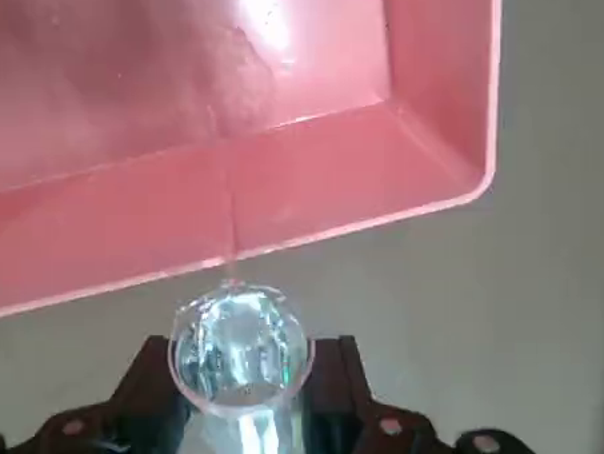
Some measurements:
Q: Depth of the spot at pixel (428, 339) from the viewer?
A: 44.2 centimetres
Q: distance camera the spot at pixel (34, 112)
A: 27.0 centimetres
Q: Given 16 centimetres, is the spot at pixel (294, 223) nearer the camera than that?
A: Nope
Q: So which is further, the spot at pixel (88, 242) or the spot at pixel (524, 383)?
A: The spot at pixel (524, 383)
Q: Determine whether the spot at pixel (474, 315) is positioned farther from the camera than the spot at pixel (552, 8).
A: Yep
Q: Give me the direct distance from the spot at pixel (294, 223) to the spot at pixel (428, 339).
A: 25.3 centimetres
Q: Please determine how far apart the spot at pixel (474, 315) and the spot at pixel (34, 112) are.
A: 35.8 centimetres
